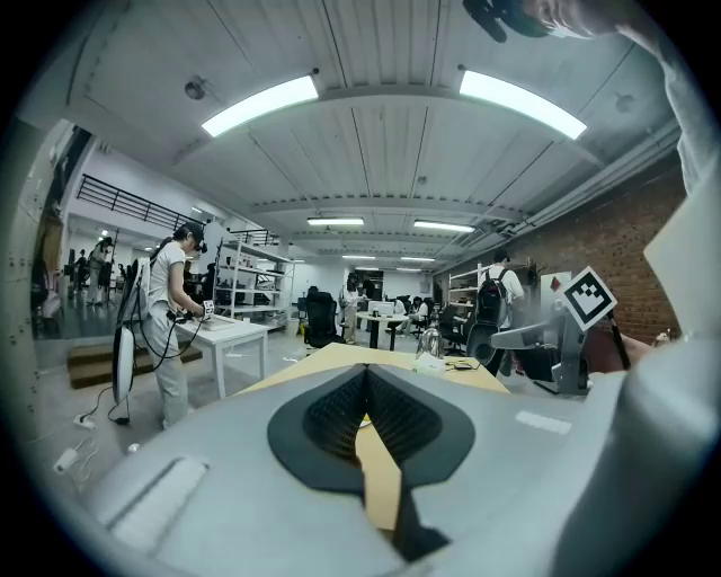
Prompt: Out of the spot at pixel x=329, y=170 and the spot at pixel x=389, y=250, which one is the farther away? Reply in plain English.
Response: I'd go with the spot at pixel x=389, y=250.

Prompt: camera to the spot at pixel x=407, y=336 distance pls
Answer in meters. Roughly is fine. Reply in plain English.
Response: About 4.5 m.

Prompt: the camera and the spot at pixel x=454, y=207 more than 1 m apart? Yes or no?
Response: Yes

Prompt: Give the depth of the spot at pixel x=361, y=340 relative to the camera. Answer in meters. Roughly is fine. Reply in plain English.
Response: The camera is 3.7 m from the spot at pixel x=361, y=340.

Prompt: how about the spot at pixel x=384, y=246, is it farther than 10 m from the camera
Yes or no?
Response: No

